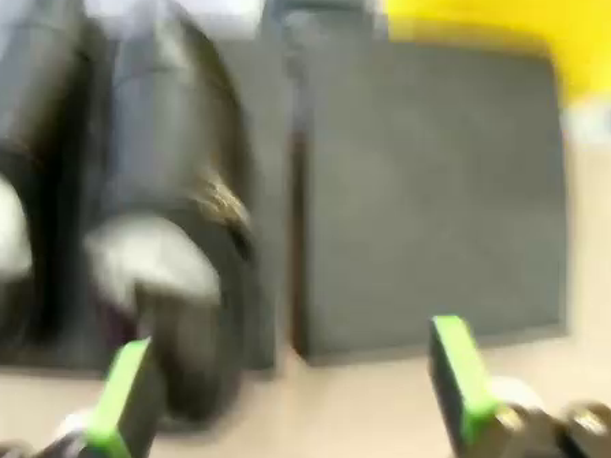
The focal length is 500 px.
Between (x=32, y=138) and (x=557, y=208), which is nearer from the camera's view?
(x=32, y=138)

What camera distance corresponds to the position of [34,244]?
0.253 metres

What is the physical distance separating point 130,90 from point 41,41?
0.065m

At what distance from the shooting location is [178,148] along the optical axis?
0.244 metres

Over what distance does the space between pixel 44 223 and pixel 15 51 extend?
4.12 inches

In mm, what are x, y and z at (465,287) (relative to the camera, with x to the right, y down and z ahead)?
(116, 43, 346)

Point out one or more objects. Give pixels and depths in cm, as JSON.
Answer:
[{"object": "stand", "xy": [428, 196], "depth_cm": 34.2}]

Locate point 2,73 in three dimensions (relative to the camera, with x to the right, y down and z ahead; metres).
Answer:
(-0.170, -0.086, 0.232)

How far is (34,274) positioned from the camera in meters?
0.256

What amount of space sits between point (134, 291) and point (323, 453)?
231 millimetres

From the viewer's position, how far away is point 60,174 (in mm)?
292

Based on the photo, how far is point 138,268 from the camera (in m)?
0.216

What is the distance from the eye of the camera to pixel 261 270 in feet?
1.038

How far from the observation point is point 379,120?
33.6 cm

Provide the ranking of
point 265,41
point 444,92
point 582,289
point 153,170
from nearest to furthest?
1. point 153,170
2. point 265,41
3. point 444,92
4. point 582,289

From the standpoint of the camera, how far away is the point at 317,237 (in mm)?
328

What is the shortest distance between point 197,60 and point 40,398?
0.941ft

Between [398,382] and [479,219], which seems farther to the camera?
[398,382]
